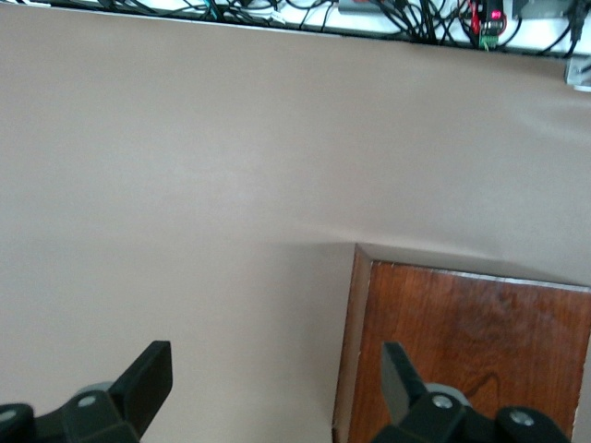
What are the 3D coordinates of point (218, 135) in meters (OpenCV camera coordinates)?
(-0.143, -0.161, 0.638)

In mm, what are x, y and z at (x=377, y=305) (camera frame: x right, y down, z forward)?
(93, 95, 421)

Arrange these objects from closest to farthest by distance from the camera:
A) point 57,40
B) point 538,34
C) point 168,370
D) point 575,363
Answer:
point 168,370
point 575,363
point 538,34
point 57,40

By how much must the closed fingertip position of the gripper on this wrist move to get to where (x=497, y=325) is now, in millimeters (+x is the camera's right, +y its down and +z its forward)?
(241, 54, 249)

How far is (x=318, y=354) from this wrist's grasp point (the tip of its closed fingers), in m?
0.511

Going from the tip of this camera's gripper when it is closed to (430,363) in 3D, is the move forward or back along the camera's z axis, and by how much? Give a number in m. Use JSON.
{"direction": "forward", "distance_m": 0.256}

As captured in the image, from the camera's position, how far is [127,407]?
0.117 metres

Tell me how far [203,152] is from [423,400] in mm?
602

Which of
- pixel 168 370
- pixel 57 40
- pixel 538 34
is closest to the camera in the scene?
pixel 168 370

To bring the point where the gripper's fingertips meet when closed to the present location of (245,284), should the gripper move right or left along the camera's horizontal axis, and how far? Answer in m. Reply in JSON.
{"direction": "left", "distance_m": 0.086}

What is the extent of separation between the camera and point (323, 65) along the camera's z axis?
62.0cm

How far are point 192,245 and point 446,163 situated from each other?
1.545 feet

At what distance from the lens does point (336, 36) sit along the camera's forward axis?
0.617 metres

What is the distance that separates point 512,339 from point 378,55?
483 millimetres

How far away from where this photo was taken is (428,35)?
1.982ft

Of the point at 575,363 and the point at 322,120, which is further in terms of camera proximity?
the point at 322,120

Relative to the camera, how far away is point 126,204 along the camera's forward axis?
0.656 metres

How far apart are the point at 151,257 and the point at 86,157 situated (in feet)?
0.730

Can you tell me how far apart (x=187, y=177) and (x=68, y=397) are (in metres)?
0.481

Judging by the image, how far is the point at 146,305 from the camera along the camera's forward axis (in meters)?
0.662

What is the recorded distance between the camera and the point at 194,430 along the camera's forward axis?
0.665 meters

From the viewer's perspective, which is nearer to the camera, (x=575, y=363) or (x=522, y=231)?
(x=575, y=363)

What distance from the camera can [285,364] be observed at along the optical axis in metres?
0.648

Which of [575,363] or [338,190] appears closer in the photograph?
[575,363]

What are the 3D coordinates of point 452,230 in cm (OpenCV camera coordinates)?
(26.7, 0.8, 61.7)

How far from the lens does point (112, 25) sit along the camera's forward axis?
64.3 cm

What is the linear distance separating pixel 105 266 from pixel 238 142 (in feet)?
1.113
